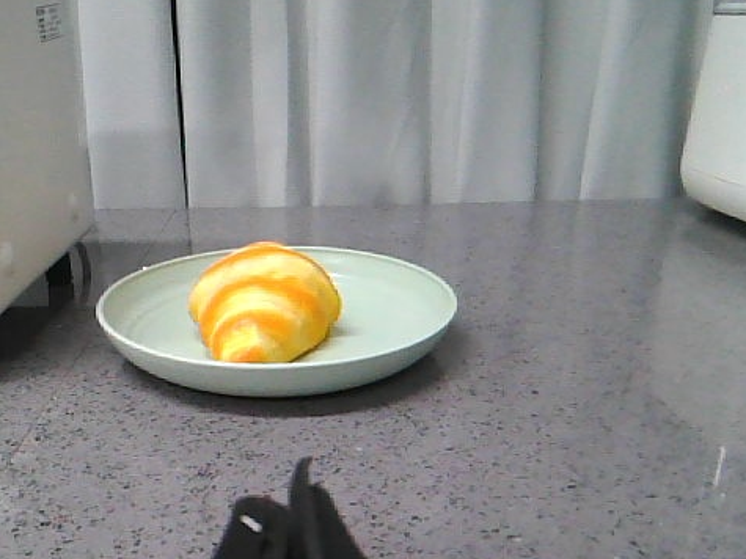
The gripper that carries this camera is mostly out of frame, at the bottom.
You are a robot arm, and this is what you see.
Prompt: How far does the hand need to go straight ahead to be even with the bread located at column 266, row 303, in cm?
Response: Around 27.3 cm forward.

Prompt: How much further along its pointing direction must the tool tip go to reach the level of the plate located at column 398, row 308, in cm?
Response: About 34.1 cm, forward only.

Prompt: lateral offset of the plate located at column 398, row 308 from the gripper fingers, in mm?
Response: My estimate is 71 mm right.

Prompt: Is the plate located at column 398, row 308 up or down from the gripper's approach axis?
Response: It's down in the gripper's frame.

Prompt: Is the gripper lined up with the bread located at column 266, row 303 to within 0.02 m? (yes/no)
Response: no

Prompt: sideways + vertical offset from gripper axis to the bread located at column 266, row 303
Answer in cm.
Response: The gripper should go 0.7 cm left and 4.8 cm down.

